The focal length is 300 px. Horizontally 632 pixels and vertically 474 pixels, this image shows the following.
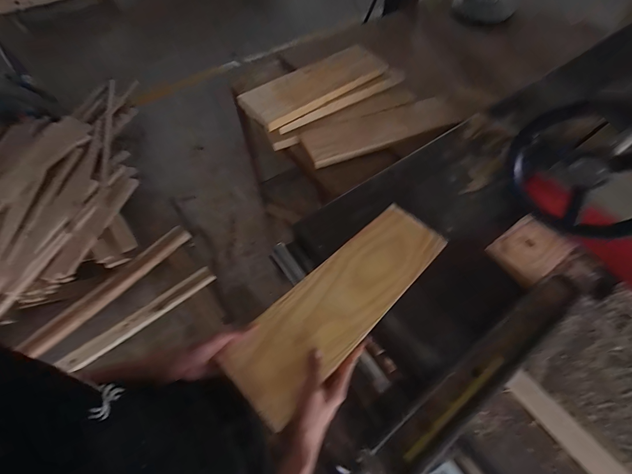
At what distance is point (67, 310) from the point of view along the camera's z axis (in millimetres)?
1279

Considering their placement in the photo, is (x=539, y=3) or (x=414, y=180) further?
(x=539, y=3)

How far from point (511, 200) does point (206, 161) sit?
1.757 meters

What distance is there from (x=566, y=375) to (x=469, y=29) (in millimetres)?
1375

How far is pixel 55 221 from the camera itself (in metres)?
1.368

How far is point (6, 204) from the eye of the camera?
1308 millimetres

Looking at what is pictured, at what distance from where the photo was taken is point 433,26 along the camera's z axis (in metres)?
1.352

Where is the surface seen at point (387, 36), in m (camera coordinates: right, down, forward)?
(0.341, -0.955, 1.437)

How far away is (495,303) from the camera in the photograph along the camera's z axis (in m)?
0.574

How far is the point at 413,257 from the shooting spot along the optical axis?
0.627 metres

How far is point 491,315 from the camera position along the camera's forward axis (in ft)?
1.849

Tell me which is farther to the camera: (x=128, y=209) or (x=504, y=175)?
(x=128, y=209)

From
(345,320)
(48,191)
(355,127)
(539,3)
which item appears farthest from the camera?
(48,191)

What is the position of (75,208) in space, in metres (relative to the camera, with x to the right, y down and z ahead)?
(-1.134, -0.135, 1.418)

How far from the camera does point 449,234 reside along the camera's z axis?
71.2 centimetres

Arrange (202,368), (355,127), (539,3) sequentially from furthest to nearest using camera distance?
(539,3)
(355,127)
(202,368)

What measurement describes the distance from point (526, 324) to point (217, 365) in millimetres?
557

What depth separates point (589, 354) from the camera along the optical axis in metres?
0.567

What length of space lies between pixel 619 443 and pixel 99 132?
7.008 ft

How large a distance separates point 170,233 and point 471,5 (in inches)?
66.20

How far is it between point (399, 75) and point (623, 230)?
2.503ft

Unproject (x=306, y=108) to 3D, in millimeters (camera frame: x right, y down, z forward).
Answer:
(-29, -372, 871)

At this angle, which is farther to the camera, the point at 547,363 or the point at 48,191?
the point at 48,191
